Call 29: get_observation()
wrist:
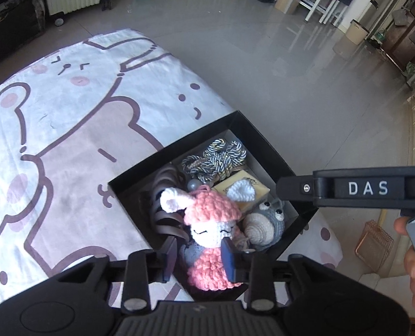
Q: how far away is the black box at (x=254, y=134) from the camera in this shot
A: roughly 28.4 cm
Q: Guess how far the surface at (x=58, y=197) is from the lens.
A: roughly 23.7 cm
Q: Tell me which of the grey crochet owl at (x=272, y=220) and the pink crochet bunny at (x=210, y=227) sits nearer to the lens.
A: the pink crochet bunny
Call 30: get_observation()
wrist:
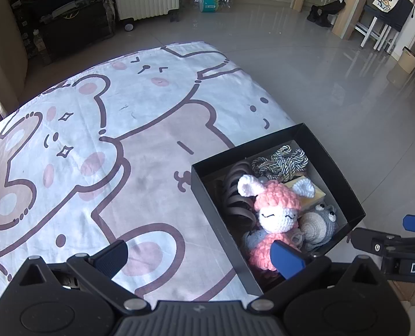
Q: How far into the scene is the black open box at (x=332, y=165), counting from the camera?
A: roughly 28.1 cm
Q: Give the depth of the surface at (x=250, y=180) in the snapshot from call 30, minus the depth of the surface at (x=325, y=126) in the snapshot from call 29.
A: -47.4 cm
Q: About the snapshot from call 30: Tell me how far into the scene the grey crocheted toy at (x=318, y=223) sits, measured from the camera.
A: roughly 24.7 cm
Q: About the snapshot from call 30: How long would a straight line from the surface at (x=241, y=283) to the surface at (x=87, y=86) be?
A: roughly 50.3 cm
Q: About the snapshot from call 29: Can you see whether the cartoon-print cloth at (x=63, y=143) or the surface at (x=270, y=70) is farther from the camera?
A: the surface at (x=270, y=70)
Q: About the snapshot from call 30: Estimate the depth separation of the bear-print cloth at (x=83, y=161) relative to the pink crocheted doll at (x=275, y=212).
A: roughly 10.3 cm
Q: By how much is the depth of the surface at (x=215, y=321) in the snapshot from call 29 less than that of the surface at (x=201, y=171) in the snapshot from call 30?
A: 22.7 cm
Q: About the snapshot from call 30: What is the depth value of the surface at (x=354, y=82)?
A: roughly 87.3 cm
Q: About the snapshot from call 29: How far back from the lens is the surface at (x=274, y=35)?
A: roughly 99.6 cm
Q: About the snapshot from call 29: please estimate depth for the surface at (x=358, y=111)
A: roughly 85.5 cm
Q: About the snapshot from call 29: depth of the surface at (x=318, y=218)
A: roughly 32.5 cm
